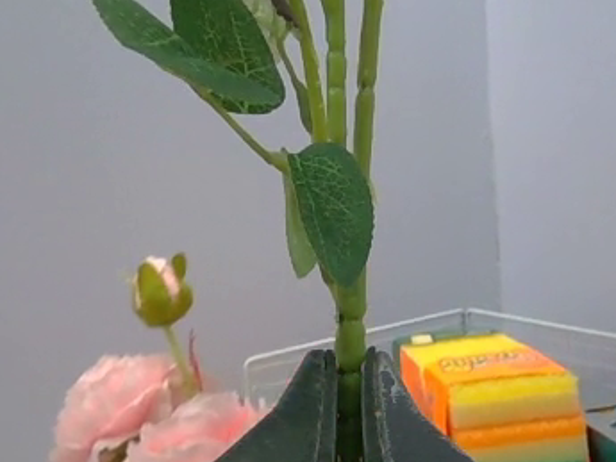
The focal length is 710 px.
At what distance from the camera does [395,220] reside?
56.3cm

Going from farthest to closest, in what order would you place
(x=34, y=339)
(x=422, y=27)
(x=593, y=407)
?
(x=422, y=27) > (x=34, y=339) > (x=593, y=407)

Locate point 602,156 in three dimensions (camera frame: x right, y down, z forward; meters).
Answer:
(0.207, -0.053, 0.485)

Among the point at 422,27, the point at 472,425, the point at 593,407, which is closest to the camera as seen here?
the point at 472,425

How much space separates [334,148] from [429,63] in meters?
0.48

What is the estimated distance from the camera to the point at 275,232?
51.5 cm

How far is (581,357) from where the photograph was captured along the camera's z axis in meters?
0.46

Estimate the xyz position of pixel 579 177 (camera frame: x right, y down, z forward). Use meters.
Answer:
(0.200, -0.039, 0.507)

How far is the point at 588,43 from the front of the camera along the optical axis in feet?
1.61

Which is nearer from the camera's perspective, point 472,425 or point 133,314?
point 472,425

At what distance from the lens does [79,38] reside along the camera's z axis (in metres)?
0.47

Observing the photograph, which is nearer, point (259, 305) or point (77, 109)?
point (77, 109)

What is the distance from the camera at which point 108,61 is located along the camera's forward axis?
0.47 metres

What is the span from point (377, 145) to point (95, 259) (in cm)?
23.0

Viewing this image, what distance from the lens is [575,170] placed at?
0.51 metres

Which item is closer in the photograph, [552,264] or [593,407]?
[593,407]

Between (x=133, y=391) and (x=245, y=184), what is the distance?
23.6cm

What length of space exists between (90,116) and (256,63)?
37.6 cm

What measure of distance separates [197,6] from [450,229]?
19.16 inches

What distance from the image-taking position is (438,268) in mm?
580

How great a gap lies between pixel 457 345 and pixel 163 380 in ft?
0.67

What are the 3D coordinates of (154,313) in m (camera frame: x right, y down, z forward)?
(-0.069, 0.038, 0.322)

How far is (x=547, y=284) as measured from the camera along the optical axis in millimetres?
549
